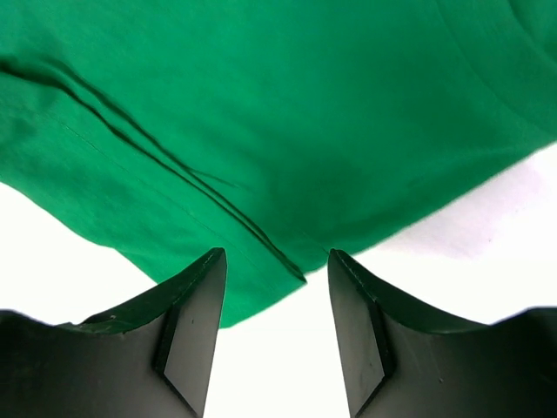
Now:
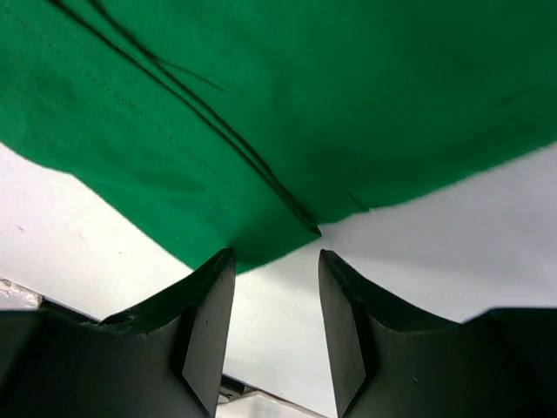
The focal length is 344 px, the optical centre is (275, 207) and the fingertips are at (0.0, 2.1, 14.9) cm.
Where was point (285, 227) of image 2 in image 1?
[278, 276]
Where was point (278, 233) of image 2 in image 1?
[274, 282]
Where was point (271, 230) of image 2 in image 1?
[269, 281]
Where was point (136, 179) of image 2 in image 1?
[166, 250]
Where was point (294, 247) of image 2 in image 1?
[286, 293]
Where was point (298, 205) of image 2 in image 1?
[288, 260]
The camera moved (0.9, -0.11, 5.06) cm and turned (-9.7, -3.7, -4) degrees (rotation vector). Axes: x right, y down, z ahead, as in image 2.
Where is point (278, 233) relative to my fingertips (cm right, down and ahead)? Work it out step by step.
Same point in image 1: (274, 282)
Lens distortion: small
Corrected for the turn = (274, 282) rotated by (9.7, 3.7, 4) degrees = (293, 223)
Disparity in x = 293 - 278 = 15 px
Pixels from centre = 293 - 275 = 18 px
Depth = (focal length * move right - pixels from centre * move ahead) / disparity = (344 * 0.9 - 18 * 5.06) / 15 = (309.6 - 91.08) / 15 = 218.52 / 15 = 14.6 cm
Right of the camera = (x - centre x) * depth / focal length = (278 - 275) * 14.6 / 344 = 0.1 cm
Down from the camera = (y - centre y) * depth / focal length = (233 - 207) * 14.6 / 344 = 1.1 cm
Offset = (right, down, depth) - fingertips = (0.1, 1.1, 14.6) - (0.0, 2.1, 14.9) = (0.1, -1.0, -0.3) cm
Between the fingers? maybe
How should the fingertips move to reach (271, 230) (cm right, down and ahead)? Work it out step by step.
Same point in image 1: (269, 281)
Lens distortion: small
Corrected for the turn = (269, 281) rotated by (9.7, 3.7, 4) degrees = (288, 222)
Disparity in x = 288 - 271 = 17 px
Pixels from centre = 288 - 275 = 13 px
Depth = (focal length * move right - pixels from centre * move ahead) / disparity = (344 * 0.9 - 13 * 5.06) / 17 = (309.6 - 65.78) / 17 = 243.82 / 17 = 14.3 cm
Right of the camera = (x - centre x) * depth / focal length = (271 - 275) * 14.3 / 344 = -0.2 cm
Down from the camera = (y - centre y) * depth / focal length = (230 - 207) * 14.3 / 344 = 1.0 cm
Offset = (right, down, depth) - fingertips = (-0.2, 1.0, 14.3) - (0.0, 2.1, 14.9) = (-0.2, -1.1, -0.6) cm
Between the fingers? maybe
